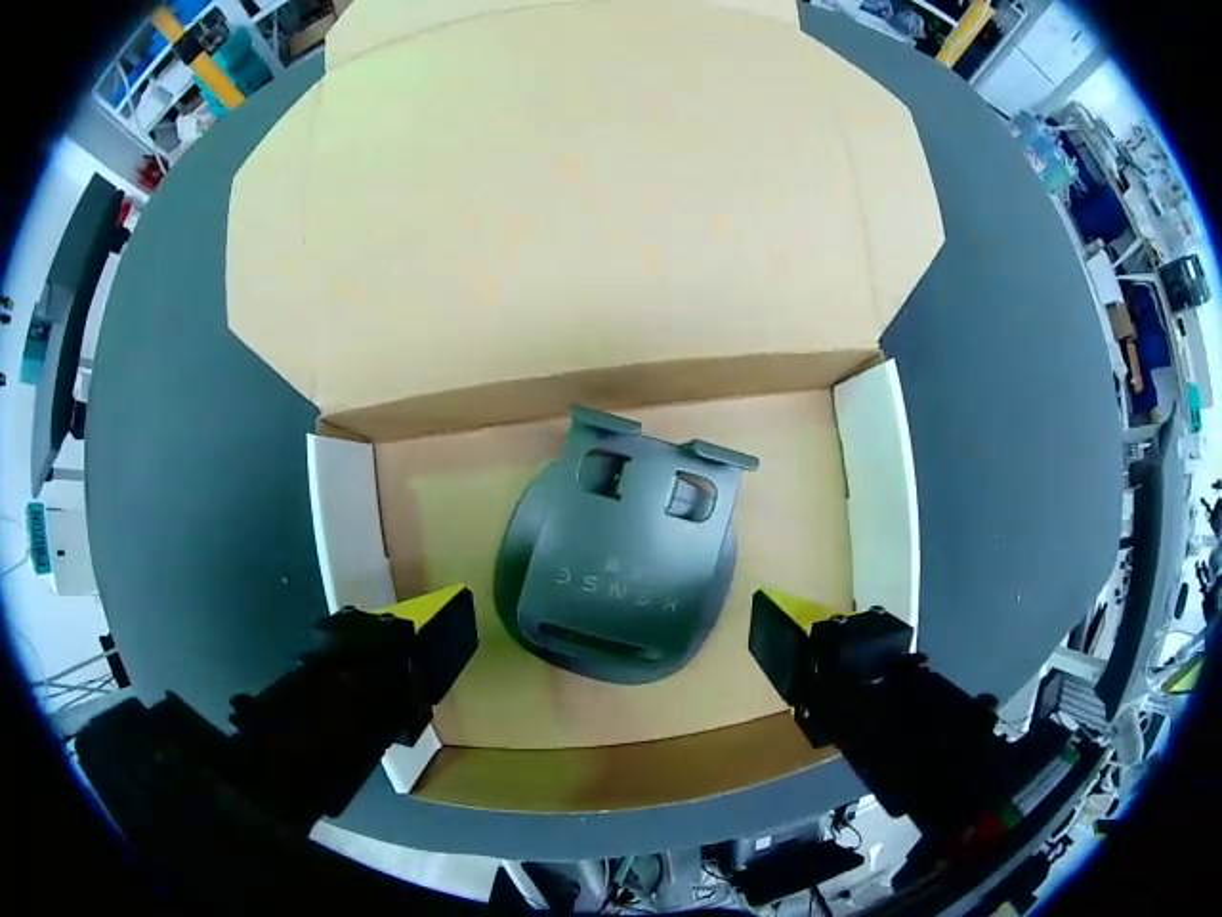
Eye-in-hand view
Width-wise, the stand seen at column 619, row 568 comes in at 8.2 centimetres.
The camera is separated from the stand seen at column 619, row 568 by 11.8 centimetres.
